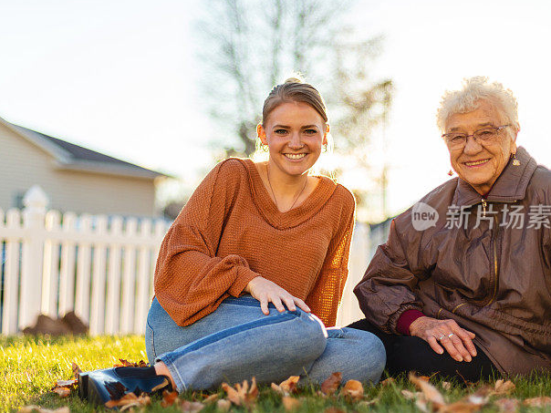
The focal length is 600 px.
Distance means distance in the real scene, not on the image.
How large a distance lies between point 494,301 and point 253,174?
4.64 feet

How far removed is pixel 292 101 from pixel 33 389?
1959mm

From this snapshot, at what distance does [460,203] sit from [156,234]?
180 inches

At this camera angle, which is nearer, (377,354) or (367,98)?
(377,354)

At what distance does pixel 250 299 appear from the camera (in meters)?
2.88

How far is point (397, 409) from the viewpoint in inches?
82.5

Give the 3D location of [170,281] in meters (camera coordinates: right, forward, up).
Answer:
(-0.53, 2.97, -0.37)

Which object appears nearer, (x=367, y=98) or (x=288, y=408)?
(x=288, y=408)

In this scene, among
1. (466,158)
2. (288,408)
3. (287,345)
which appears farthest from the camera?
(466,158)

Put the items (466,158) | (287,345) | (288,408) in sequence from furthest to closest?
(466,158) → (287,345) → (288,408)

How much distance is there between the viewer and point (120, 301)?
27.9ft

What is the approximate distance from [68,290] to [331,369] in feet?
15.0

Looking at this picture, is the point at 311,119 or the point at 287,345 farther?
the point at 311,119

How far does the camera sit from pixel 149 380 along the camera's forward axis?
2.48m

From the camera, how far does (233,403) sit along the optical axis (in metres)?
2.29

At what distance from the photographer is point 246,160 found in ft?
11.3

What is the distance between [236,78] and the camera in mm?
16984

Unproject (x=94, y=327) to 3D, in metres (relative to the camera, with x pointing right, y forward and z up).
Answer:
(-2.08, 6.80, -1.39)

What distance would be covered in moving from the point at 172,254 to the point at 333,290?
1.01 m

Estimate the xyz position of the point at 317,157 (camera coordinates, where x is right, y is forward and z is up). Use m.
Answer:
(0.23, 3.37, 0.27)

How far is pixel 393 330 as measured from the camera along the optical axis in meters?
3.25

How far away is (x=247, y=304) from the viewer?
2.83m

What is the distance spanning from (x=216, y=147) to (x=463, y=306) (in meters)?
14.5
